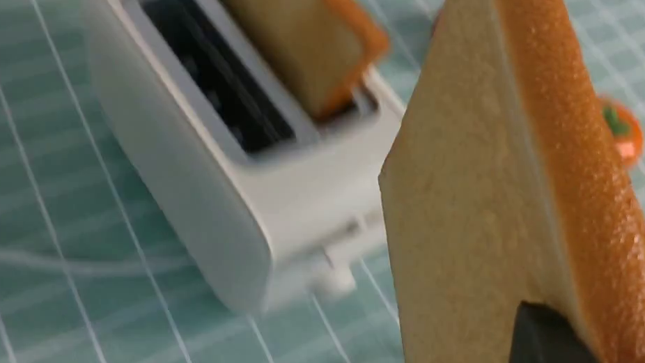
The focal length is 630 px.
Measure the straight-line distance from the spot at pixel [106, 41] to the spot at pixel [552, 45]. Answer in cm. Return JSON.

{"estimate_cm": 28.5}

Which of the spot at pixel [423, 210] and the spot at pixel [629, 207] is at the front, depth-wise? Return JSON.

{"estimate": "spot at pixel [629, 207]"}

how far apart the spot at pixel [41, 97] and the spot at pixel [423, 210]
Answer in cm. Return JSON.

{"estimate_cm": 36.8}

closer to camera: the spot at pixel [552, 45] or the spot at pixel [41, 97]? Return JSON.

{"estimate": "spot at pixel [552, 45]"}

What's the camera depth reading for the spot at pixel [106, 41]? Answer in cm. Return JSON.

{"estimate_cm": 34.5}

